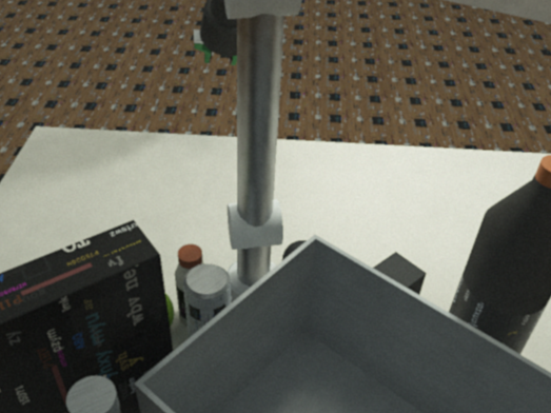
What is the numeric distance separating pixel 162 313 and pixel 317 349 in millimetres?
272

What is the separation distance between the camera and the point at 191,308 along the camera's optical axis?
66.0 centimetres

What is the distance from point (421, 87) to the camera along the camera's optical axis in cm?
270.8

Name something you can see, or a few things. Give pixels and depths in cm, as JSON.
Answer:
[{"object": "box", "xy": [34, 351], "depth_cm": 47.2}, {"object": "bottle", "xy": [519, 256], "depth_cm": 56.2}]

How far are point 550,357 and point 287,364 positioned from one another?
331mm

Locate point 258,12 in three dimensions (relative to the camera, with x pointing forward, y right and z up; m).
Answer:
(0.524, -0.015, 0.170)

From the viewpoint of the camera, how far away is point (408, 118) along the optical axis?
2.513 metres

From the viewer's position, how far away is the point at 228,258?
2.846ft

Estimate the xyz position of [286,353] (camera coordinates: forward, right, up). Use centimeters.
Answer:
(74.3, 1.3, -18.5)

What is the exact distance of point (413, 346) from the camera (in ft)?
2.104

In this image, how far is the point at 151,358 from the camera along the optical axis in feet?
1.879

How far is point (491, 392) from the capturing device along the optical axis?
1.959 feet

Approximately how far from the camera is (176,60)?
2.841 metres
